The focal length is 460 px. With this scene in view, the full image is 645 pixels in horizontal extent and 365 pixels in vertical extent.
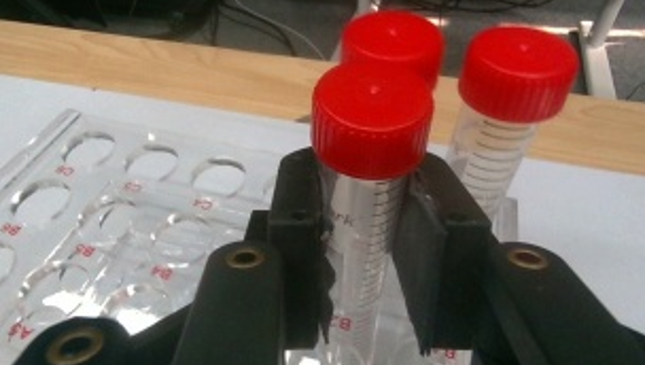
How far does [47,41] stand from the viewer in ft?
1.239

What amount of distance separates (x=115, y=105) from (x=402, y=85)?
10.17 inches

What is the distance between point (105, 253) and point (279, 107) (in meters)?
0.203

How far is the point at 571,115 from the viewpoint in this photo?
30.6cm

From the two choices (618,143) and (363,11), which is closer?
(618,143)

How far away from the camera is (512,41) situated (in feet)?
0.302

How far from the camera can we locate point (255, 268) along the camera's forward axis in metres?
0.067

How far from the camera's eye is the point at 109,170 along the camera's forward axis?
5.79 inches

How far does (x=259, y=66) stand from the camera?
0.348 meters

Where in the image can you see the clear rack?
[22, 259]

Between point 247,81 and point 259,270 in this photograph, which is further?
point 247,81

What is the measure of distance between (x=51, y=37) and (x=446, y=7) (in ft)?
5.064

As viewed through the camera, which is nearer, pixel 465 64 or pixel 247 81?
pixel 465 64

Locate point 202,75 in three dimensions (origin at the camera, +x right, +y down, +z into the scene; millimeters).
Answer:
(-90, -80, 340)

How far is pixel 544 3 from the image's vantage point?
1.680 metres

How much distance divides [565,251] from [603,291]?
2.2cm

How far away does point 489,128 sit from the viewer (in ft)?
0.318

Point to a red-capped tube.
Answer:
[370,168]

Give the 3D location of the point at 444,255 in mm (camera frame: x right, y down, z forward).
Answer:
(19, 11, 73)
